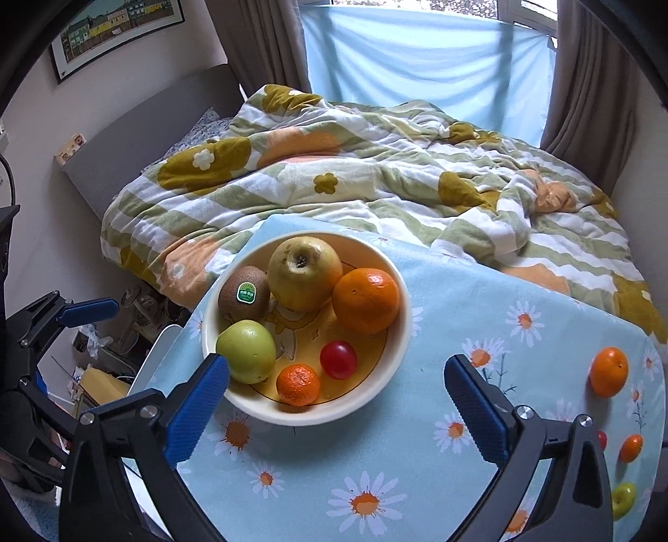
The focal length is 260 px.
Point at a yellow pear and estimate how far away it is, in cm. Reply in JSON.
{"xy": [302, 273], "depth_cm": 21.6}
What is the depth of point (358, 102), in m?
1.18
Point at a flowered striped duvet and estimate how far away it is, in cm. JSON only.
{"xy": [375, 179], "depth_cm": 62.0}
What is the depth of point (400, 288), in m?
0.23
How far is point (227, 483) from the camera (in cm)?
17.1
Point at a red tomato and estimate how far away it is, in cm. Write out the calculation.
Position in the image: (338, 360)
Endpoints: (326, 344), (351, 375)
Size in pixels = sqrt((351 - 326)**2 + (375 - 344)**2) = 40 px
True size ~ 3.3 cm
Depth = focal length * true size / size in pixels = 260 * 3.3 / 40 = 21.4 cm
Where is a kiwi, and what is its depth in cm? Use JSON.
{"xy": [243, 296], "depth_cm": 23.4}
